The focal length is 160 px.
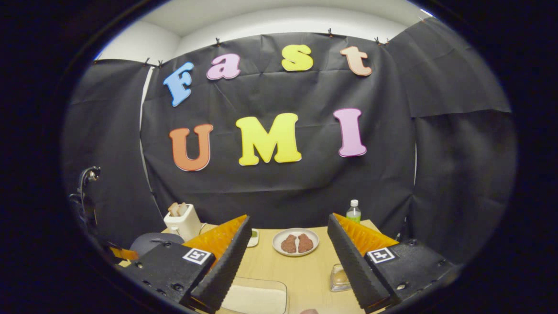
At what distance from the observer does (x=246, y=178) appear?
0.86m

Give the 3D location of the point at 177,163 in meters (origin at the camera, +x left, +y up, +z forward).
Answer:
(0.663, -0.048, 0.843)

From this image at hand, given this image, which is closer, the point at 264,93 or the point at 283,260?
the point at 283,260

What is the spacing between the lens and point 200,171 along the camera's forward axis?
2.779 feet

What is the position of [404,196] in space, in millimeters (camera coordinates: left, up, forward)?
(-837, -302, 743)

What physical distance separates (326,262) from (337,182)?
525mm

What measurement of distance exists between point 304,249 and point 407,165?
855 mm

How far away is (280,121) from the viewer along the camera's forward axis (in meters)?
0.86

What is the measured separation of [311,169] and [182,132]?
84.3 cm

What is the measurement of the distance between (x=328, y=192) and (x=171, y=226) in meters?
0.88

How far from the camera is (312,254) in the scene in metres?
0.49

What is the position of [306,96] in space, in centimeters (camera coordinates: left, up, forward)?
(-15.8, 40.8, 84.1)

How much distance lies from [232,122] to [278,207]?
62.5 cm

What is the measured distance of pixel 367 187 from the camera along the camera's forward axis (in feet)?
2.65

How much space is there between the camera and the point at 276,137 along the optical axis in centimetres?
86.2

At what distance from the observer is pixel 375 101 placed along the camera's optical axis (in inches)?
30.51

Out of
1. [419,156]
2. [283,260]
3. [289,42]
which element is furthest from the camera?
[289,42]

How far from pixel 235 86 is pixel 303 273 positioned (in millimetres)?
1102

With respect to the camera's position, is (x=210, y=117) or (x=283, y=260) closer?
(x=283, y=260)

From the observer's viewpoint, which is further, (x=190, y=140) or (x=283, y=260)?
(x=190, y=140)

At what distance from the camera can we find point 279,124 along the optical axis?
0.86 metres

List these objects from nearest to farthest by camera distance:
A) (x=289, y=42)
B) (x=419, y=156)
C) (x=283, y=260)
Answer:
(x=283, y=260) < (x=419, y=156) < (x=289, y=42)

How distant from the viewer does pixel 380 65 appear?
2.433 ft
